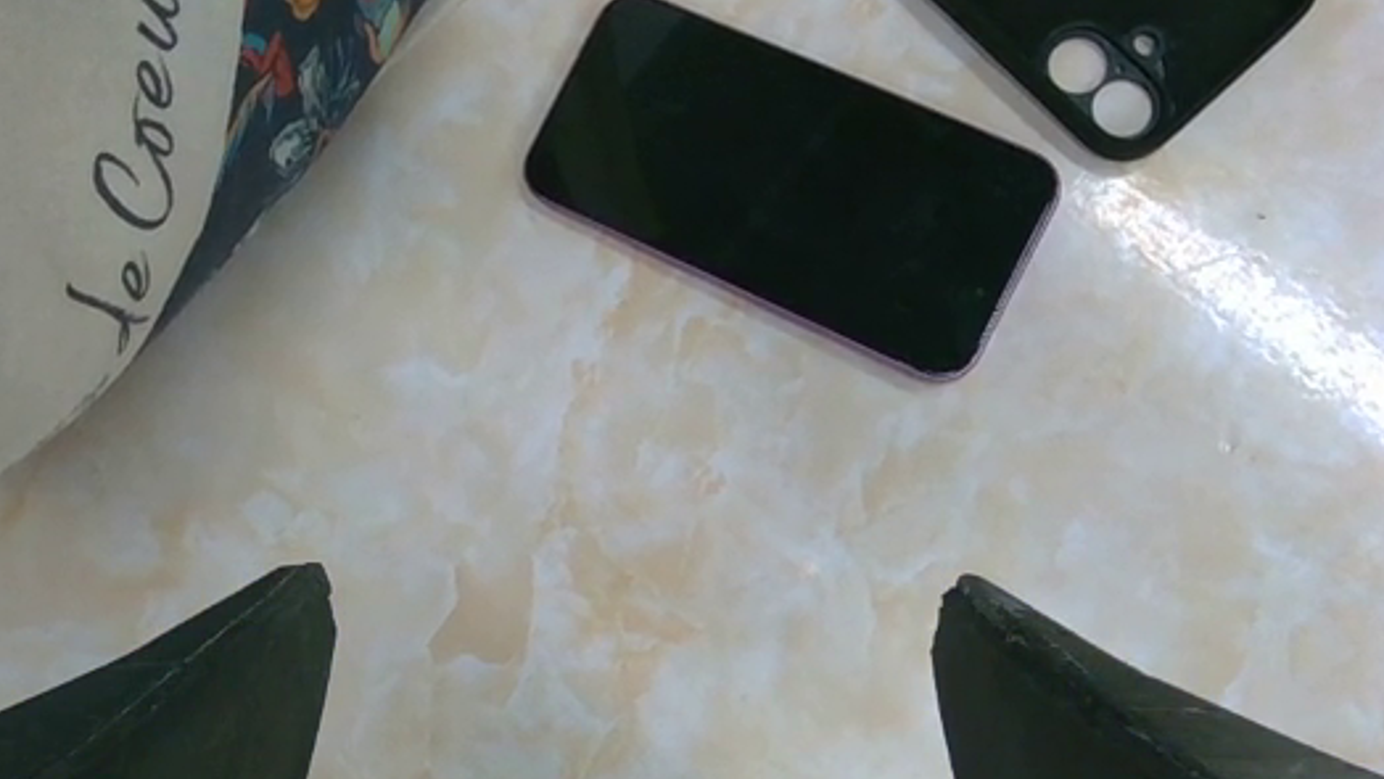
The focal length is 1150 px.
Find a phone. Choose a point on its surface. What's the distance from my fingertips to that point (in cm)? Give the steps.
Where the fingertips would meet: pixel (620, 605), depth ≈ 14.9 cm
Phone: pixel (754, 165), depth ≈ 33.6 cm
Forward = object depth - fingertip depth = 33.6 - 14.9 = 18.7 cm
Right of the fingertips ≈ 3.9 cm
Down from the fingertips ≈ -10.5 cm
Distance = √(forward² + right² + down²) = √(18.7² + 3.9² + (-10.5)²) = 21.8 cm
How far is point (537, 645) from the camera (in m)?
0.345
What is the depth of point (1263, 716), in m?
0.307
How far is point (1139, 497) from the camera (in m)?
0.316
